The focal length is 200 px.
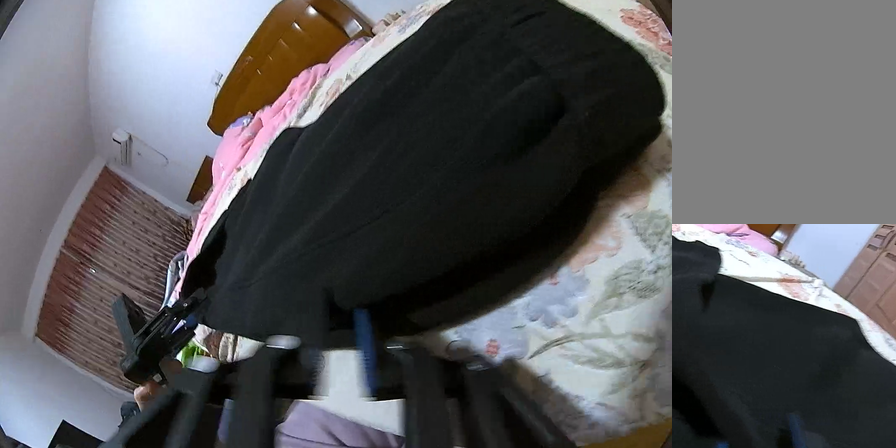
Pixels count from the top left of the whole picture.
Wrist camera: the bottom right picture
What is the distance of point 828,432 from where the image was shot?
149mm

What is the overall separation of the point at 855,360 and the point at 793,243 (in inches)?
66.07

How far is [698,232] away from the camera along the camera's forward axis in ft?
1.395

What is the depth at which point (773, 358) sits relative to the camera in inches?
6.95

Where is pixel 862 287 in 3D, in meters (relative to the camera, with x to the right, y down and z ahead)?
(0.555, -0.351, 1.350)

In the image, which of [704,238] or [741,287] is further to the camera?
[704,238]

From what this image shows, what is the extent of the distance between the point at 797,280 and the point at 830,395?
1.054 ft

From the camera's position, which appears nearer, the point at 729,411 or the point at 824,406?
the point at 729,411

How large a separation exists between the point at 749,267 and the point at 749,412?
30.8cm

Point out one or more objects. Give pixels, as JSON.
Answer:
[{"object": "black pants", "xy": [710, 348]}]

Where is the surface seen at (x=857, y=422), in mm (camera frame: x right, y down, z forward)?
(72, 79, 174)

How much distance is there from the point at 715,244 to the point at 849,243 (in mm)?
1588

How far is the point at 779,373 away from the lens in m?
0.168

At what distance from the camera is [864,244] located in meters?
1.633

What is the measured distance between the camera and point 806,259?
176.3cm

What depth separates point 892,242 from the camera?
1.202 metres

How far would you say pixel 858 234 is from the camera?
1.590 metres
